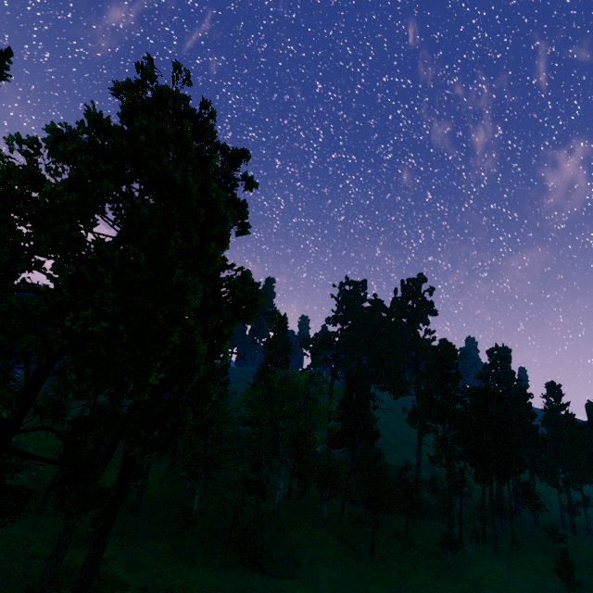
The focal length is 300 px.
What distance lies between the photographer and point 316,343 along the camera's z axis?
7381 cm

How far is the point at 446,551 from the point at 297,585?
31.3 m

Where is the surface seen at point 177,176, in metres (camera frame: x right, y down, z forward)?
(-4.73, -4.77, 11.78)

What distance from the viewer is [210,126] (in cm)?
1605

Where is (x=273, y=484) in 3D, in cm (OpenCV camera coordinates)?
(-512, 4228, 6681)

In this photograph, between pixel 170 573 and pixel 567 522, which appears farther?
pixel 567 522

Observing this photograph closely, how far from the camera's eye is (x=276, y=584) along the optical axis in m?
32.0

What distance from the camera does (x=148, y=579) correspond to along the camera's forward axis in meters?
28.6

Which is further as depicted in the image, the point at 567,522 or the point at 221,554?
the point at 567,522

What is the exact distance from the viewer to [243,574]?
32.8 m

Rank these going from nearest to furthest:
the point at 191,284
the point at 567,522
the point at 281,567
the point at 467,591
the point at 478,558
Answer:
the point at 191,284 → the point at 281,567 → the point at 467,591 → the point at 478,558 → the point at 567,522

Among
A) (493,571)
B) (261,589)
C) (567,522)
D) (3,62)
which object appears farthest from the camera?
(567,522)

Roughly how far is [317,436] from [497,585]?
113ft

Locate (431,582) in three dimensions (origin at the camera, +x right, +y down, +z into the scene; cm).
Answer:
(1844, 3910, 4056)

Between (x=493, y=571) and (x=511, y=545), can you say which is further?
(x=511, y=545)

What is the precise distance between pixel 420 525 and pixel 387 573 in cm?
2144

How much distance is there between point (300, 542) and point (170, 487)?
2541 cm

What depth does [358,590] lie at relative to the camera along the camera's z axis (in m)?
34.9

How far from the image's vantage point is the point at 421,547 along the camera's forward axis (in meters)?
48.3

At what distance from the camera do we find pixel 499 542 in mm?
60062

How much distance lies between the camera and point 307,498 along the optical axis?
201 feet

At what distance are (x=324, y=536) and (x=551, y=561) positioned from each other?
47.3m

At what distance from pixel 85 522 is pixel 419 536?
51.3 metres
